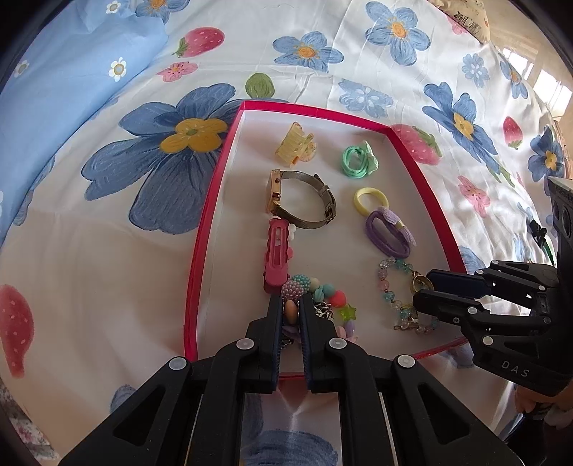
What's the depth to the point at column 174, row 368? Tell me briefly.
It's roughly 6.0 cm from the lens.
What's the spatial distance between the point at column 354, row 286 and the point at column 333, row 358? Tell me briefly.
Close to 9.0 cm.
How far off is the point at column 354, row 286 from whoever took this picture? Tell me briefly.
Its depth is about 15.7 cm.
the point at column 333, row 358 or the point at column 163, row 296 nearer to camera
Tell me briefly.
That would be the point at column 333, row 358.
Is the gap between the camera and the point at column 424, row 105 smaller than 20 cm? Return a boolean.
False
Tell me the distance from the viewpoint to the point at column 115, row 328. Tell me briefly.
It's 10.0 cm away.
